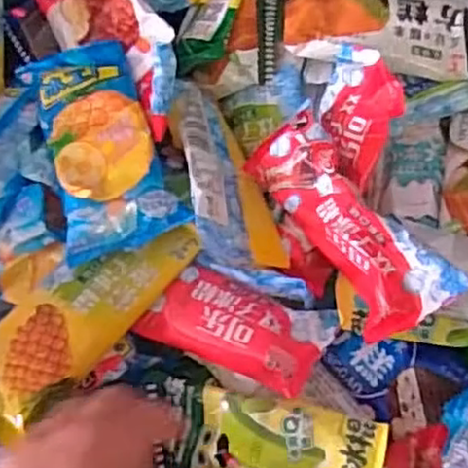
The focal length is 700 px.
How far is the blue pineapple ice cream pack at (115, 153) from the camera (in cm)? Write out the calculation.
Endpoints: (75, 47), (134, 248)
Actual size ≈ 16.0 cm
Apparent size = √((134 - 75)² + (248 - 47)²) = 209 px
Distance from the camera = focal length · actual size / apparent size = 700 · 16.0 / 209 = 53.6 cm
